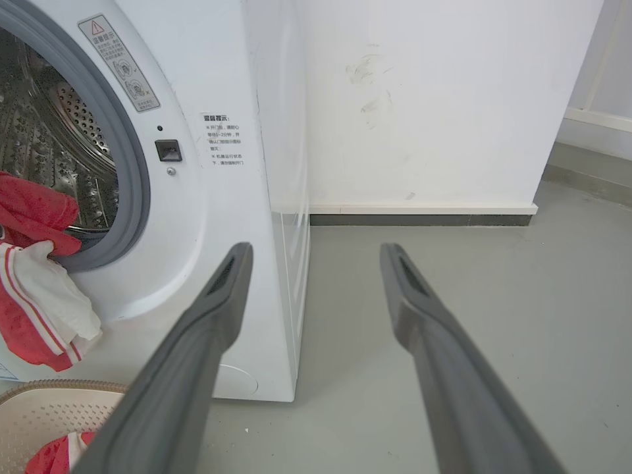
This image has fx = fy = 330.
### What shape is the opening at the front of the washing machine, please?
Round

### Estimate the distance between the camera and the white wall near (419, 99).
0.812 m.

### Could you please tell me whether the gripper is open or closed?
It is open

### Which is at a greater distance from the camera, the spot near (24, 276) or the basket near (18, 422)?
The basket.

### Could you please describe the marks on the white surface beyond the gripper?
There are faint, grayish smudges and scuffs on it.

